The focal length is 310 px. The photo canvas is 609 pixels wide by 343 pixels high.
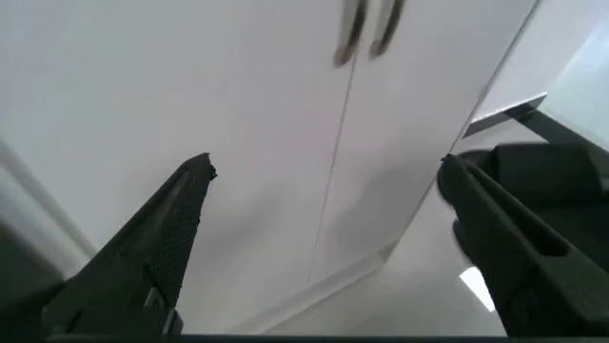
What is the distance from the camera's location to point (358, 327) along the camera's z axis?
1.892 feet

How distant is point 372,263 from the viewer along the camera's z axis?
2.288 ft

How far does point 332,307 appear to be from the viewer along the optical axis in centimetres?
60.5

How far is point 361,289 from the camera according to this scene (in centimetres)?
64.8

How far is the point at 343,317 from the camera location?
59.1 cm
